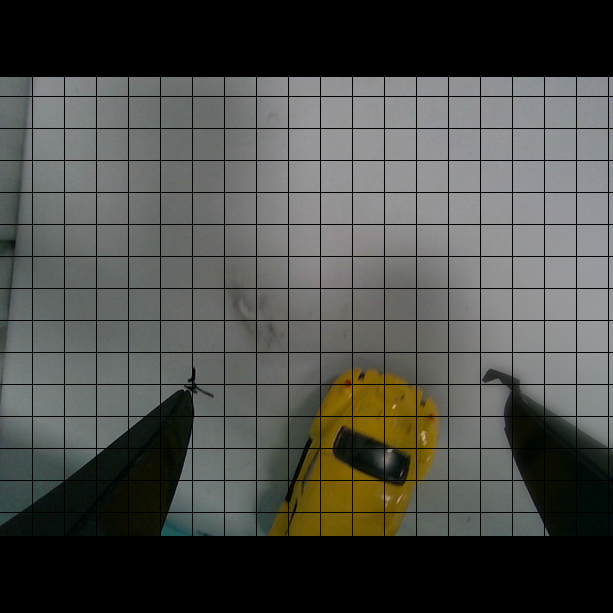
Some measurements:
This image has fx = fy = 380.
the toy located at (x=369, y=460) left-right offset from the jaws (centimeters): right 1
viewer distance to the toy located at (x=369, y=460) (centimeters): 12
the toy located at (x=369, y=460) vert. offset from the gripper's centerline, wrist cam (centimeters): down 3
